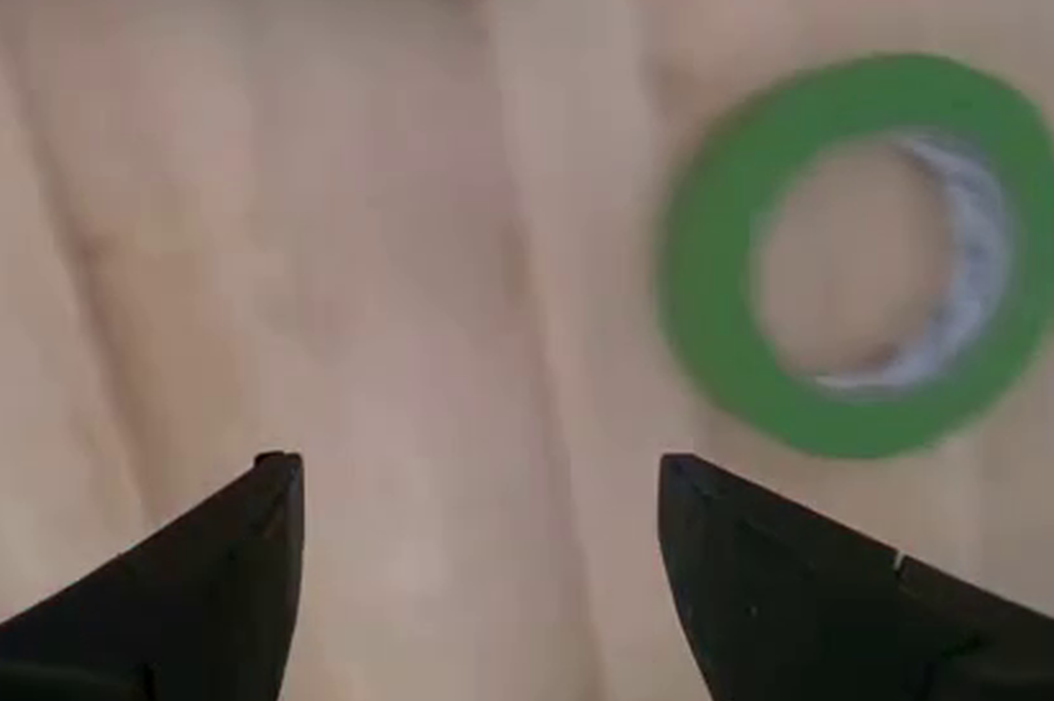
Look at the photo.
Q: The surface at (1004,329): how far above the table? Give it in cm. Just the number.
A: 2
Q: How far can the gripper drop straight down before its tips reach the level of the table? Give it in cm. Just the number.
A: 16
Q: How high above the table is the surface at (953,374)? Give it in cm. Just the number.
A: 2
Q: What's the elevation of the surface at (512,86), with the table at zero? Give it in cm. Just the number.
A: 0
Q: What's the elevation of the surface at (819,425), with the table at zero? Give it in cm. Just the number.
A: 2
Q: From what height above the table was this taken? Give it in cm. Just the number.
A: 26
